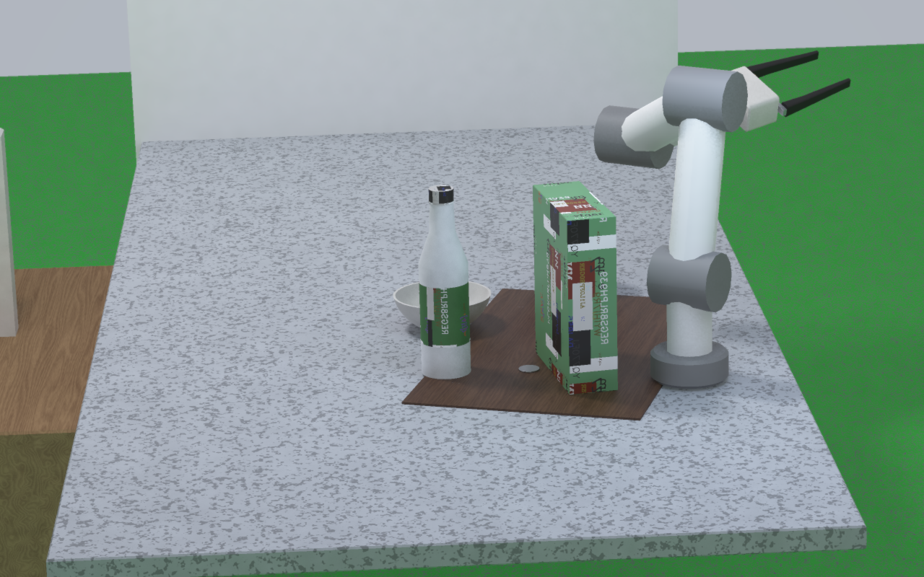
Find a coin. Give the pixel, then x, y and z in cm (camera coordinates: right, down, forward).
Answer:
(528, 368), at (8.1, 9.8, 359.0)

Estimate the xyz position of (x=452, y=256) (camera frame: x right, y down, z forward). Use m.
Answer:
(-0.012, -0.038, 3.530)

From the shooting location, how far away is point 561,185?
358.6 cm

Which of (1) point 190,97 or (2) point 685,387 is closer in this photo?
(2) point 685,387

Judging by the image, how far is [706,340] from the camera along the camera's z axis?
351.7 cm

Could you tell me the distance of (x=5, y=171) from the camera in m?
4.750

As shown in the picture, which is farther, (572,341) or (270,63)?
(270,63)

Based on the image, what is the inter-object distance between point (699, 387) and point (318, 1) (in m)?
1.406

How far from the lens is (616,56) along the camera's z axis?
4.737 m

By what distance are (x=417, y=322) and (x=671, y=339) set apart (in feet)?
1.218

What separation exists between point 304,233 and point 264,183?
0.949ft

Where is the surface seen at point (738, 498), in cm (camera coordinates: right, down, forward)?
(29.7, 22.6, 317.2)

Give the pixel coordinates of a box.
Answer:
(575, 287)

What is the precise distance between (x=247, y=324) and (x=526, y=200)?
0.677 m

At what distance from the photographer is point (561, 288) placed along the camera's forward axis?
3490 millimetres

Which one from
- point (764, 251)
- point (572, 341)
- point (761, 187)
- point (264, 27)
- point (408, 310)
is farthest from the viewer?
point (761, 187)

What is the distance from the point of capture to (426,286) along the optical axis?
3541mm

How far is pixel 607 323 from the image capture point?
348.4 centimetres

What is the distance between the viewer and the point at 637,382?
11.605 feet
